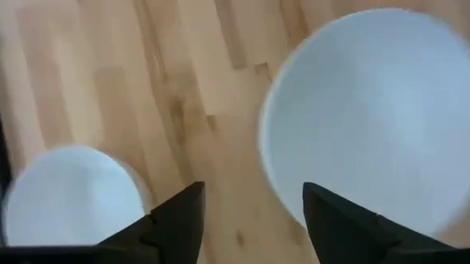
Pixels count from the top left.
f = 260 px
Is the white bowl at (73, 202) left or right of the gripper, and by how much?
Options: 20.5 centimetres to the left | 20.5 centimetres to the right

20.5 centimetres to the left

How far should the end effector advance along its axis to be level with the white bowl at (73, 202)?
Options: 32.6 centimetres | 17.9 centimetres | 5.4 centimetres | 9.9 centimetres

17.9 centimetres

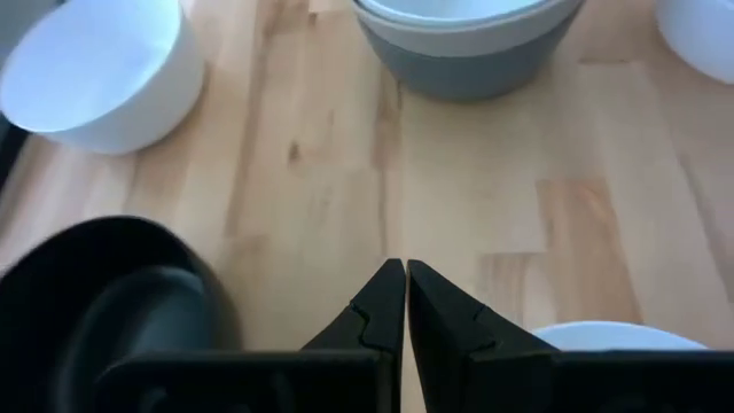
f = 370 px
Is the white bowl at (103, 79) left or right of the gripper, and by how much?
Options: 26.9 centimetres to the right | 26.9 centimetres to the left

26.9 centimetres to the left

How far should the end effector advance along its axis to be level with the white bowl at (103, 79)?
Options: 18.5 centimetres | 28.0 centimetres

28.0 centimetres

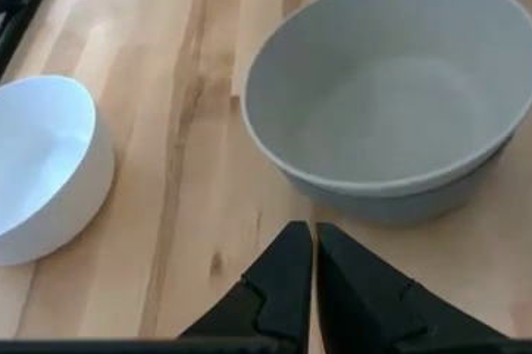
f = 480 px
Is the dark grey bowl at (418, 207) left or right of the gripper, and by how much?
Options: 7.6 centimetres to the left | 7.6 centimetres to the right

7.6 centimetres to the right

How far should the end effector advance along its axis to be level with the white bowl at (9, 177)?
Options: 28.4 centimetres | 45.1 centimetres

28.4 centimetres

